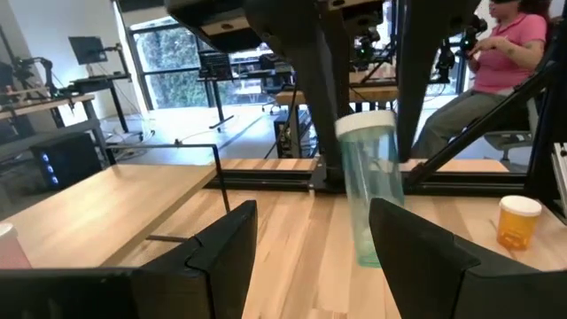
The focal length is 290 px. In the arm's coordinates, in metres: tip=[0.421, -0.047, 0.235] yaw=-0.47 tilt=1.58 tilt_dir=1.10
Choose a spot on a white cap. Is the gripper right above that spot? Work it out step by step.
White cap: at (520, 205)
Where the gripper would land: below the picture
Gap right in the picture: about 0.306 m
Gap up in the picture: about 0.261 m
Picture right, in the arm's axes = (cos(yaw), sin(yaw)) = (cos(-0.47), sin(-0.47)) = (0.892, -0.453)
Picture up, in the arm's axes = (-sin(yaw), cos(yaw)) = (0.453, 0.892)
Move = gap right * picture right + gap up * picture up = 0.306 * (0.892, -0.453) + 0.261 * (0.453, 0.892) = (0.391, 0.094) m
Goal = tip + move = (0.421, -0.047) + (0.391, 0.094) = (0.812, 0.047) m
Distance to move = sqrt(0.391^2 + 0.094^2) = 0.402 m
Lined up (within 0.02 m)? 0.402 >= 0.02, so no
